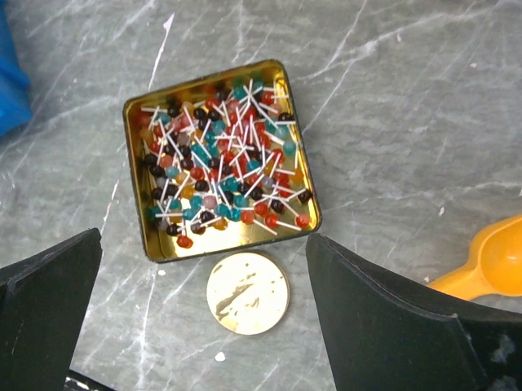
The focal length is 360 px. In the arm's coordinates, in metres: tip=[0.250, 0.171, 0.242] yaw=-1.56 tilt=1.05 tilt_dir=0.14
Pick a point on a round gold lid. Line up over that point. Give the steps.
Round gold lid: pixel (248, 295)
Where the gripper would land: (253, 246)
Offset right in the picture: about -0.012 m
Offset up in the picture: about -0.048 m
Picture right, in the arm's axes = (cos(yaw), sin(yaw)) = (cos(-1.56), sin(-1.56)) = (0.011, -1.000)
Picture up, in the arm's axes = (-sin(yaw), cos(yaw)) = (1.000, 0.011)
Move = offset right * picture right + offset up * picture up = -0.012 * (0.011, -1.000) + (-0.048) * (1.000, 0.011) = (-0.048, 0.011) m
Target = tip + move = (0.250, 0.171) + (-0.048, 0.011) = (0.202, 0.182) m
Length of the move = sqrt((-0.048)^2 + 0.011^2) = 0.049 m
Lined up already (within 0.02 m)? 0.049 >= 0.02, so no
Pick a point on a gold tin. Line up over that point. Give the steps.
Gold tin: pixel (159, 243)
Where the gripper would land: (253, 246)
Offset right in the picture: about -0.103 m
Offset up in the picture: about 0.003 m
Picture right, in the arm's axes = (cos(yaw), sin(yaw)) = (cos(-1.56), sin(-1.56)) = (0.011, -1.000)
Picture up, in the arm's axes = (-sin(yaw), cos(yaw)) = (1.000, 0.011)
Move = offset right * picture right + offset up * picture up = -0.103 * (0.011, -1.000) + 0.003 * (1.000, 0.011) = (0.002, 0.103) m
Target = tip + move = (0.250, 0.171) + (0.002, 0.103) = (0.252, 0.274) m
Length of the move = sqrt(0.002^2 + 0.103^2) = 0.103 m
Lined up already (within 0.02 m)? 0.103 >= 0.02, so no
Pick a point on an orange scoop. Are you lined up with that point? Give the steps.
Orange scoop: pixel (507, 269)
Where the gripper would land: (253, 246)
Offset right in the picture: about 0.219 m
Offset up in the picture: about -0.020 m
Picture right, in the arm's axes = (cos(yaw), sin(yaw)) = (cos(-1.56), sin(-1.56)) = (0.011, -1.000)
Picture up, in the arm's axes = (-sin(yaw), cos(yaw)) = (1.000, 0.011)
Move = offset right * picture right + offset up * picture up = 0.219 * (0.011, -1.000) + (-0.020) * (1.000, 0.011) = (-0.018, -0.219) m
Target = tip + move = (0.250, 0.171) + (-0.018, -0.219) = (0.232, -0.048) m
Length of the move = sqrt((-0.018)^2 + (-0.219)^2) = 0.220 m
Lined up (within 0.02 m)? 0.220 >= 0.02, so no
